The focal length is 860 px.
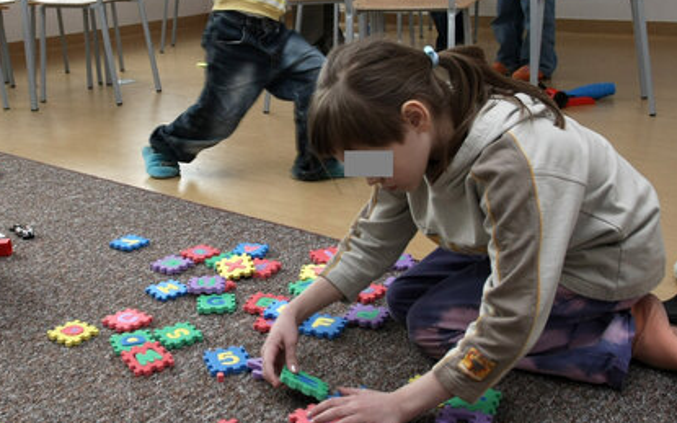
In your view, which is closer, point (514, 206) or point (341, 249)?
point (514, 206)

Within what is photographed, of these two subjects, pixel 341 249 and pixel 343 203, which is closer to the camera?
pixel 341 249

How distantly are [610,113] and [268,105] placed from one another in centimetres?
126

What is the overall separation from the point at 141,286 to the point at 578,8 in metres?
4.28

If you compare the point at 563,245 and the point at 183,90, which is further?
the point at 183,90

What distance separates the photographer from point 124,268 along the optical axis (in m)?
1.78

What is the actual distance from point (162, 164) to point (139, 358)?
1162mm

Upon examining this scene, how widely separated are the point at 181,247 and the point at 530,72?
5.66ft

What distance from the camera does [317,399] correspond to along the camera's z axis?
1274 millimetres

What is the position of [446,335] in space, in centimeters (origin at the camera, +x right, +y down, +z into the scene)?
(16, 19, 138)

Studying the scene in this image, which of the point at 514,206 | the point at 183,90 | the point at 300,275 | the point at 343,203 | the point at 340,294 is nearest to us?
the point at 514,206

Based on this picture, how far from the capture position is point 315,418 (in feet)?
3.87

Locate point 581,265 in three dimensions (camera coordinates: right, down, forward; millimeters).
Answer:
(345, 74, 1293)

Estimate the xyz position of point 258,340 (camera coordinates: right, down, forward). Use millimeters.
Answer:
(-138, 217, 1474)

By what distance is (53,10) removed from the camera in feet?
17.1

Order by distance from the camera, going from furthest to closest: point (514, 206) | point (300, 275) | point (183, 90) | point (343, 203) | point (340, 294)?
point (183, 90) → point (343, 203) → point (300, 275) → point (340, 294) → point (514, 206)

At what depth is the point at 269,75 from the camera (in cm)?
238

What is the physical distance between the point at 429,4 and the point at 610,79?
53.9 inches

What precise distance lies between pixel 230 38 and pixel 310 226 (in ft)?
1.95

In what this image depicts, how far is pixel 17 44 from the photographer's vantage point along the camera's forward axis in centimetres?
497

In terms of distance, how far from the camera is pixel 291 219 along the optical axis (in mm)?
2082

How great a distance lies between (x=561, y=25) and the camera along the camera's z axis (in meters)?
5.38

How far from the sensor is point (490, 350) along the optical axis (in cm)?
111
